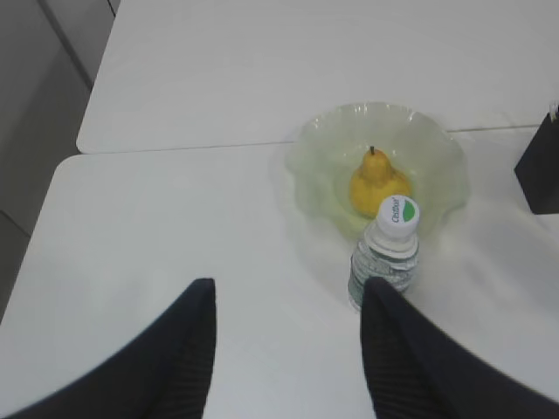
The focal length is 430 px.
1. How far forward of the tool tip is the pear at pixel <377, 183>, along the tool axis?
Approx. 36.8 cm
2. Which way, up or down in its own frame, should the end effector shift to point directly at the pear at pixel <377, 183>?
Down
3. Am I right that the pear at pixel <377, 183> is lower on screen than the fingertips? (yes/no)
No
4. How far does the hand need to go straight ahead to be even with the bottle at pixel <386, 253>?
Approx. 22.4 cm
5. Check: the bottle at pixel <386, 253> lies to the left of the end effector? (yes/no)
No
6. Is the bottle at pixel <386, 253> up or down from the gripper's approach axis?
Down
